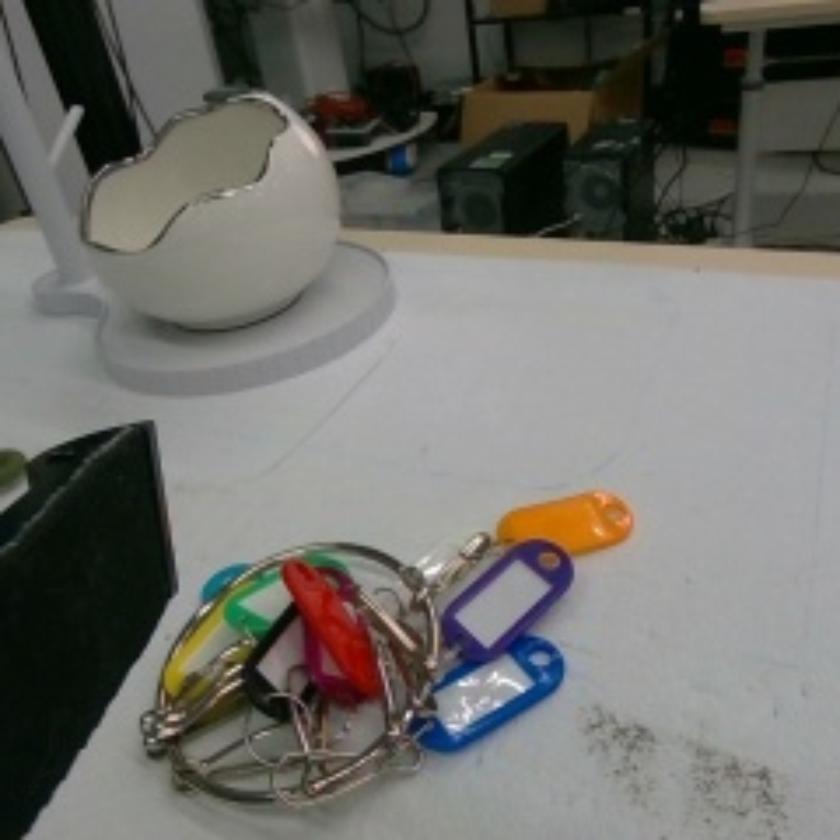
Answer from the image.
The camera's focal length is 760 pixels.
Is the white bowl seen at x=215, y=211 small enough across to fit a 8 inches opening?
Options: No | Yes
Yes
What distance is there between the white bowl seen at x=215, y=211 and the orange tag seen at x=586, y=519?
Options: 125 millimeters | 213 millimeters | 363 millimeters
213 millimeters
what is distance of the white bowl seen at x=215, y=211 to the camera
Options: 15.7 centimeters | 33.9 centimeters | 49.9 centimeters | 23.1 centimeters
33.9 centimeters
